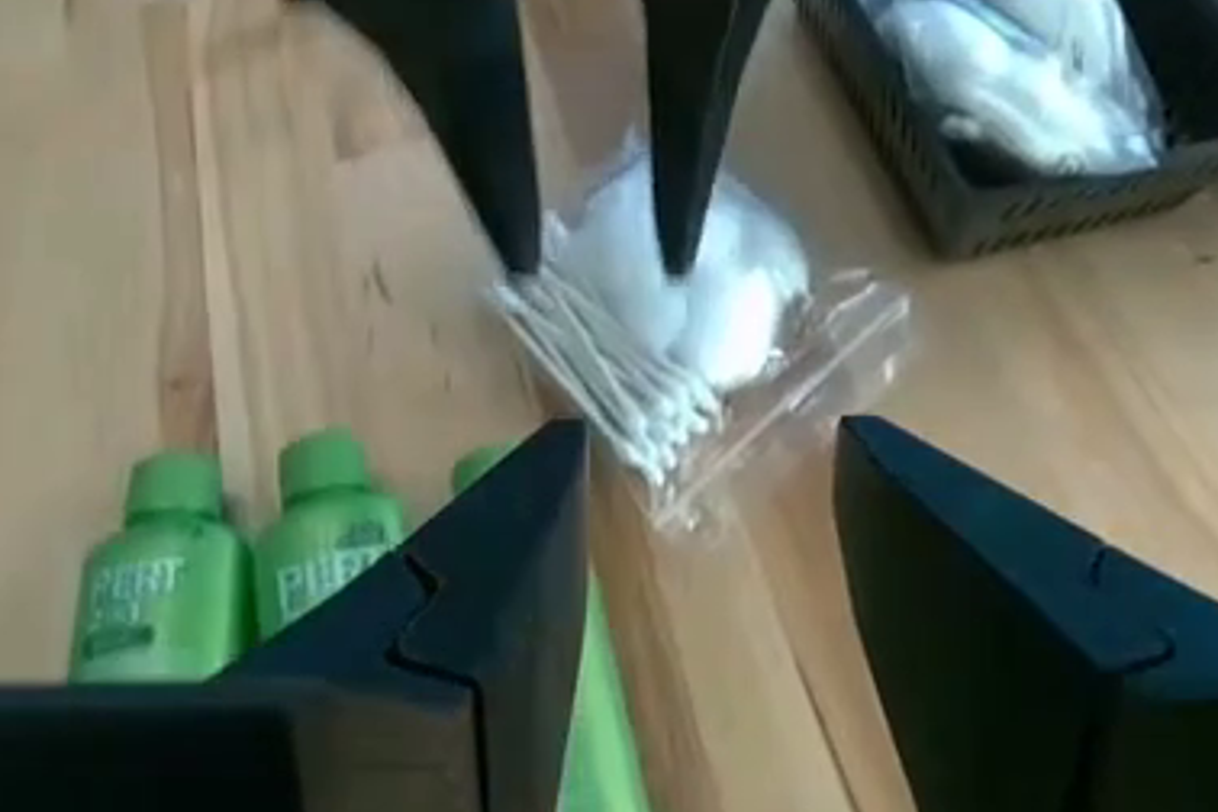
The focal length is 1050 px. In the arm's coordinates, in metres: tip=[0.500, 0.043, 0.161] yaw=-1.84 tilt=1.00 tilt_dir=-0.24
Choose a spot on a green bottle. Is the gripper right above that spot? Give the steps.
Green bottle: pixel (162, 629)
Going straight down, the gripper lands at: (711, 781)
Error right in the picture ≈ -0.121 m
Error up in the picture ≈ 0.025 m
Picture right, in the arm's axes = (cos(yaw), sin(yaw)) = (cos(-1.84), sin(-1.84)) = (-0.266, -0.964)
Picture up, in the arm's axes = (-sin(yaw), cos(yaw)) = (0.964, -0.266)
Move = error right × picture right + error up × picture up = -0.121 × (-0.266, -0.964) + 0.025 × (0.964, -0.266) = (0.056, 0.110) m
New position = tip + move = (0.500, 0.043) + (0.056, 0.110) = (0.556, 0.153) m
Length of the move = √(0.056² + 0.110²) = 0.123 m
Lined up (within 0.02 m)? 0.123 ≥ 0.02, so no
